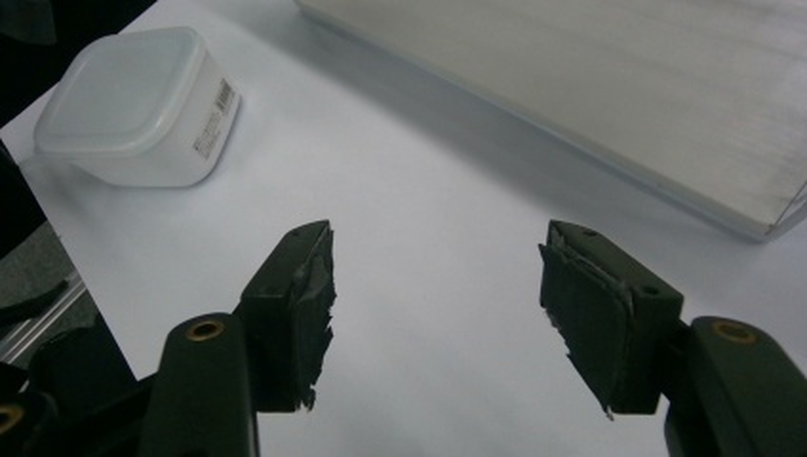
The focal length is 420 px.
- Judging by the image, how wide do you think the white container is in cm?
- 13.5 cm
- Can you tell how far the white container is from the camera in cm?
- 28.2 cm
